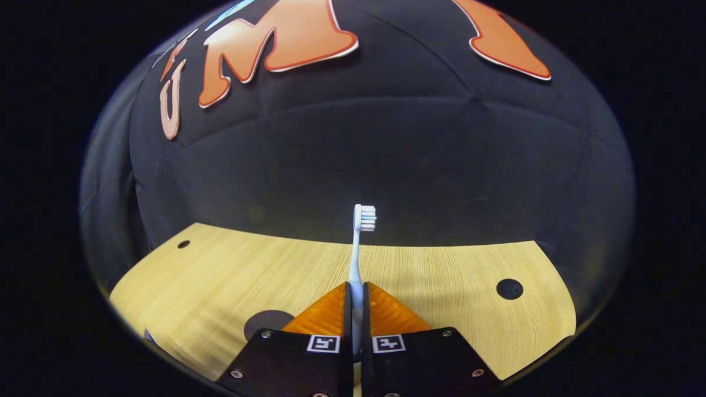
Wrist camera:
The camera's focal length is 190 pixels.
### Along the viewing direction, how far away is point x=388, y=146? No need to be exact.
Estimated at 0.25 metres.

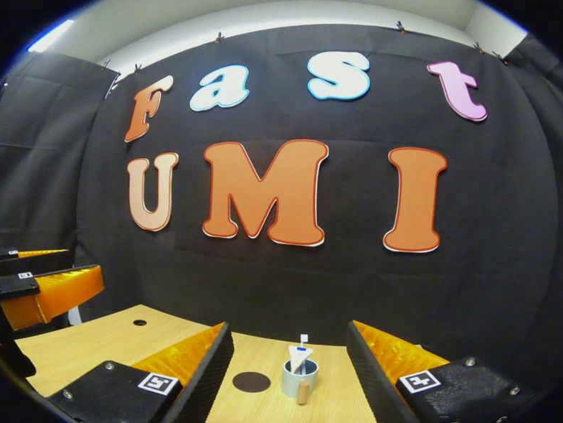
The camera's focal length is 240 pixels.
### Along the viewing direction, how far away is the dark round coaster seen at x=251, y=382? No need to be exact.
Estimated at 0.43 metres.

